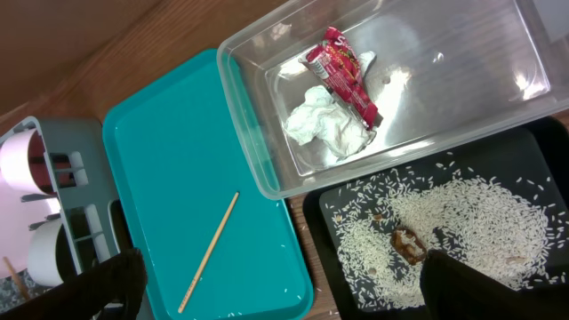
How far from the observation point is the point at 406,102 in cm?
33.9

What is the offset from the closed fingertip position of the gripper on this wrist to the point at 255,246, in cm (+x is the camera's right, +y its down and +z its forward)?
(-3.9, 9.6, 33.3)

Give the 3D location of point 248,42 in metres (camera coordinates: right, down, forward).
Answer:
(-0.038, -0.132, 0.327)

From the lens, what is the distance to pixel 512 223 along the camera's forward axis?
30.6 cm

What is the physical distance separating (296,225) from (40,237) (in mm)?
384

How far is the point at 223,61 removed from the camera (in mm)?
326

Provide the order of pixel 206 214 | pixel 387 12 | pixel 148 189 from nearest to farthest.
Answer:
pixel 387 12 < pixel 206 214 < pixel 148 189

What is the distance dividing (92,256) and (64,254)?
39 mm

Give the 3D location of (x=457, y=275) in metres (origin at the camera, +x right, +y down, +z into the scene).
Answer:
(0.047, 0.031, 0.076)

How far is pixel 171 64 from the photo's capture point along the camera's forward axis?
0.475 m

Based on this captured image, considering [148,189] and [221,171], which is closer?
[221,171]

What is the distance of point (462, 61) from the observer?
1.035 ft

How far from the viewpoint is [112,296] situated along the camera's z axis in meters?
0.078

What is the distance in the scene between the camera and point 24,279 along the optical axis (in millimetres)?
488

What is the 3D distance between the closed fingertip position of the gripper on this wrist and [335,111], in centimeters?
26.4

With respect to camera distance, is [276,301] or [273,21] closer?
[273,21]

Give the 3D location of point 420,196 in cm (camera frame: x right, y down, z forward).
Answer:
(16.3, 4.4, 34.0)

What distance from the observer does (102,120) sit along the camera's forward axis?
54.6cm

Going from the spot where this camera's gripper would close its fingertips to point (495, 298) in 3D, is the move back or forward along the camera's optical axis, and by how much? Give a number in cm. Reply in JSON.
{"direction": "back", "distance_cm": 3.2}

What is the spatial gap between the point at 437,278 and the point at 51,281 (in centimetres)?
54.8

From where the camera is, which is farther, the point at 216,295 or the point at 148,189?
the point at 148,189

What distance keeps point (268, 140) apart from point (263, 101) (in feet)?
0.182

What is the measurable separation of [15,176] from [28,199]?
88 mm

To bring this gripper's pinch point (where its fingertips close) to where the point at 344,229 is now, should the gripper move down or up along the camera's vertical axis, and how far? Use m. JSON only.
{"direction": "down", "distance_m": 0.058}

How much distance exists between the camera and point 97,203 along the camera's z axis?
0.489 meters

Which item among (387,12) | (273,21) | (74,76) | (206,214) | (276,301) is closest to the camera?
(273,21)

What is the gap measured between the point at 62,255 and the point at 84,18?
1.230 ft
